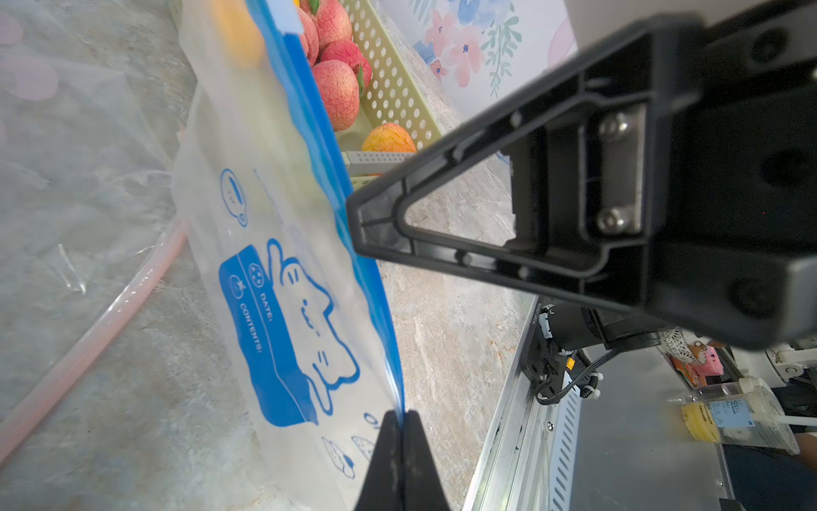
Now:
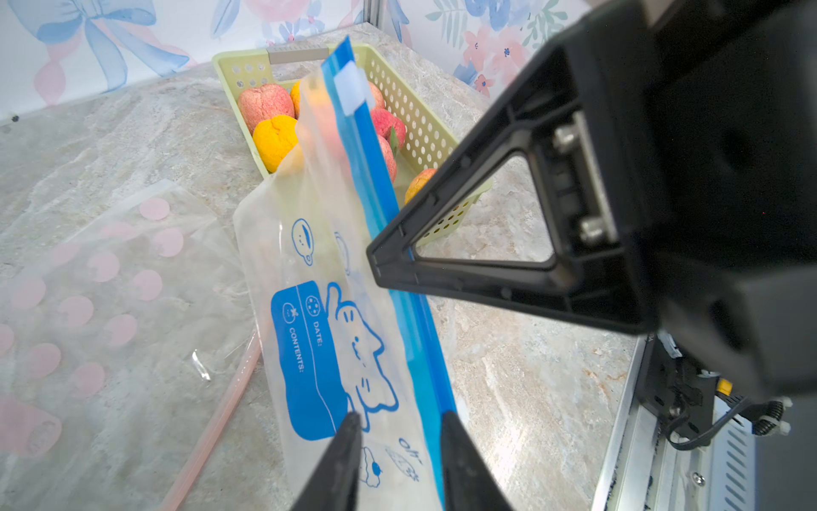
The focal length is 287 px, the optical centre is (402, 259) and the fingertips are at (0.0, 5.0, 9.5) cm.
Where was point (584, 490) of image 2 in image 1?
[479, 435]
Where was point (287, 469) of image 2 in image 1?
[193, 409]
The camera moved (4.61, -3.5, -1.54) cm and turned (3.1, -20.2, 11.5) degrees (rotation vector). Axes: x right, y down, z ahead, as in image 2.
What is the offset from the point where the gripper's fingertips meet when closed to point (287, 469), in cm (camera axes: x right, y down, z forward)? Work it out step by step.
Match in image 1: (193, 409)
Lens distortion: small
Corrected for the turn = (193, 409) rotated by (-3.1, 20.2, -11.5) degrees = (345, 430)
Disparity in x = 345 - 287 = 58 px
Pixels from centre = 345 - 402 = -57 px
Depth = (focal length · move right - pixels from centre · move ahead) / disparity = (287 · 4.61 - (-57) · (-1.54)) / 58 = (1323.07 - 87.78) / 58 = 1235.29 / 58 = 21.3 cm
Right of the camera ≈ -8.5 cm
Down from the camera ≈ 14.7 cm
From the fingertips = (right, down, depth) - fingertips = (-8.5, 14.7, 21.3) - (0.0, 5.0, 9.5) = (-8.5, 9.7, 11.8) cm
Would the fingertips close on that exact spot? no
